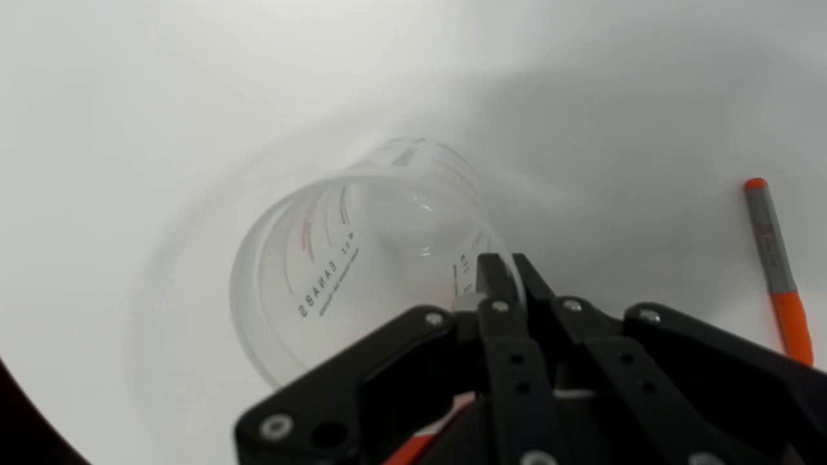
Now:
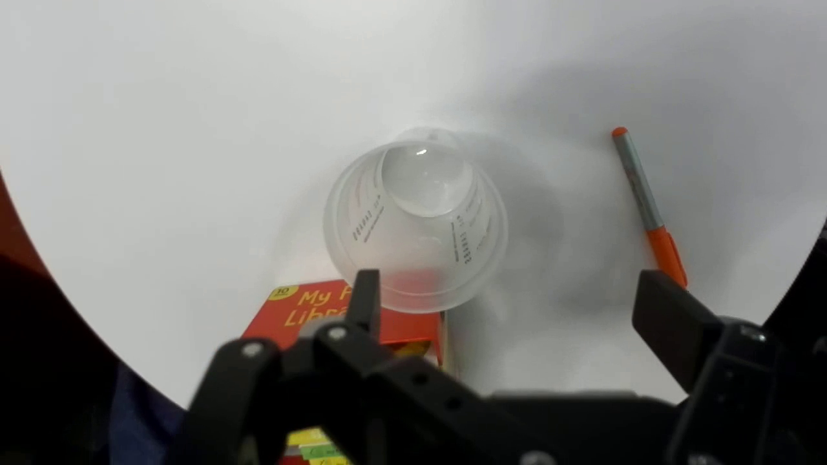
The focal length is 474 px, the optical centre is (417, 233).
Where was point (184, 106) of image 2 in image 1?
[218, 164]
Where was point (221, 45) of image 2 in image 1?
[272, 87]
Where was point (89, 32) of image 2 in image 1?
[90, 70]
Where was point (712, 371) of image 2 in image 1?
on the gripper
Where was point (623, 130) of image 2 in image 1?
[761, 183]
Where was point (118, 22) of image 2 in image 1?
[132, 57]
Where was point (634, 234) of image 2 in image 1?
[756, 300]
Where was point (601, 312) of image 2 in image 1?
hidden
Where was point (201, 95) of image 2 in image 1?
[242, 150]
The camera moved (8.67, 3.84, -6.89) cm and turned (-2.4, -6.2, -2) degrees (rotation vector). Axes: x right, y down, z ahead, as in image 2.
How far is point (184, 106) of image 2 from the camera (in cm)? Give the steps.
Same point in image 1: (218, 164)
Lens distortion: small
Corrected for the turn = (218, 164) rotated by (2.4, 6.2, 2) degrees = (277, 141)
Shift in x = 277 - 184 = 93 px
Pixels from centre = 277 - 417 = -140 px
Depth = (focal length × move right - pixels from centre × move ahead) / shift = (474 × 8.67 - (-140) × (-6.89)) / 93 = (4109.58 - 964.6) / 93 = 3144.98 / 93 = 33.8 cm
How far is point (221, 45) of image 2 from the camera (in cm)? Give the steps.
Same point in image 1: (272, 87)
Lens distortion: small
Corrected for the turn = (272, 87) rotated by (2.4, 6.2, 2) degrees = (330, 65)
Shift in x = 330 - 221 = 109 px
Pixels from centre = 330 - 417 = -87 px
Depth = (focal length × move right - pixels from centre × move ahead) / shift = (474 × 8.67 - (-87) × (-6.89)) / 109 = (4109.58 - 599.43) / 109 = 3510.15 / 109 = 32.2 cm
